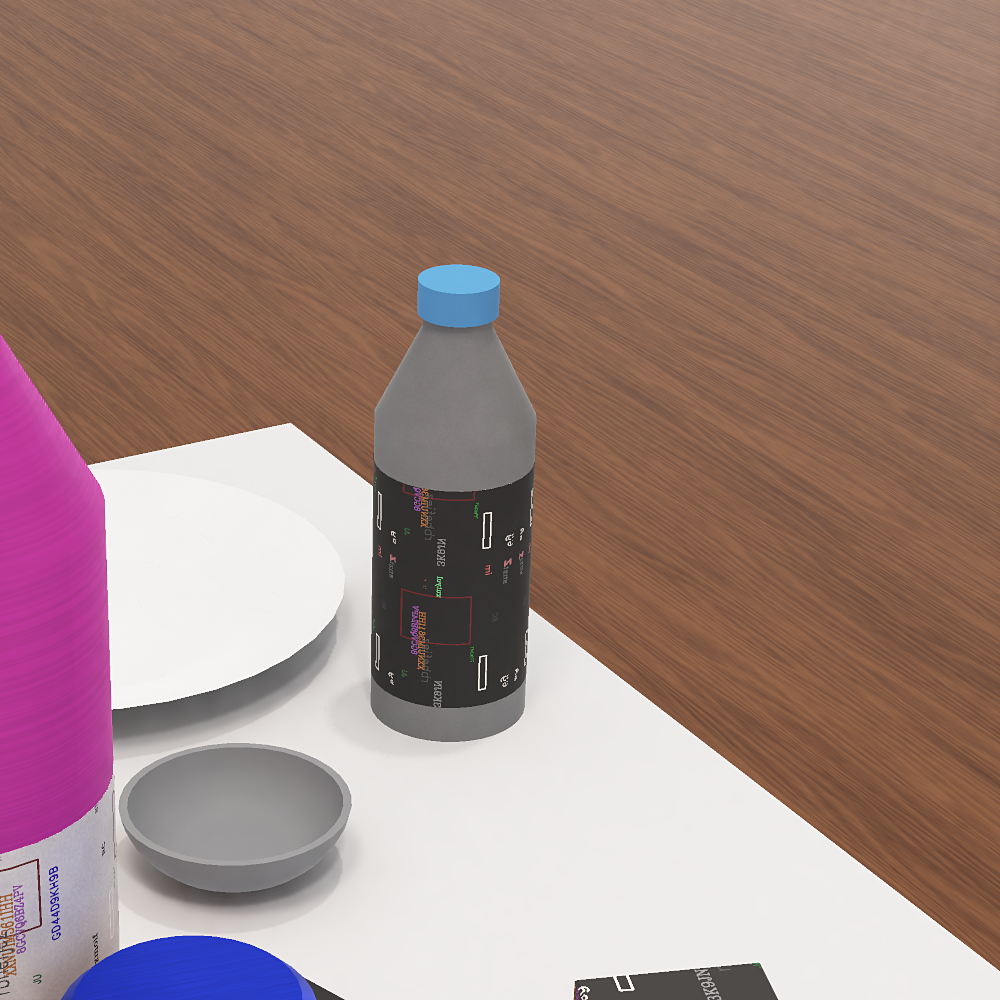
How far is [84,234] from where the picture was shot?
3.975 metres

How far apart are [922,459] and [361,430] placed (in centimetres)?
68.4

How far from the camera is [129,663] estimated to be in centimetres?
109.6

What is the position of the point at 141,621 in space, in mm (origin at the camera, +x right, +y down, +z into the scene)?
(-147, 50, 1128)

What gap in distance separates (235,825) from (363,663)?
0.448ft

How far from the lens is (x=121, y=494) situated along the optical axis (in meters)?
1.208

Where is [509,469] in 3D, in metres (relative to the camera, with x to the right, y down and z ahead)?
(0.004, -0.011, 1.016)

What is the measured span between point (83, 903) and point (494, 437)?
1.088ft

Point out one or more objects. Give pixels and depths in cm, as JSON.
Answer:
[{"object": "bottle", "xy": [452, 521], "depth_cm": 101.6}]

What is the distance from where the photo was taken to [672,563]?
3.077 m

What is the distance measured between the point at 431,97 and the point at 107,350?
121.5 centimetres

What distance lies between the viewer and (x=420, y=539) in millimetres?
1021

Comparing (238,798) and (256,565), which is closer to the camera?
(238,798)

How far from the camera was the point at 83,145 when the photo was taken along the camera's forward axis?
14.242 ft

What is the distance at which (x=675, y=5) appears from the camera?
17.076 feet

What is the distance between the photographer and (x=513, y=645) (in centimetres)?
105.2

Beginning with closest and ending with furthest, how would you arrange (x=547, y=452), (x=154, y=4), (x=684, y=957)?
1. (x=684, y=957)
2. (x=547, y=452)
3. (x=154, y=4)

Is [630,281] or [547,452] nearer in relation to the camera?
[547,452]
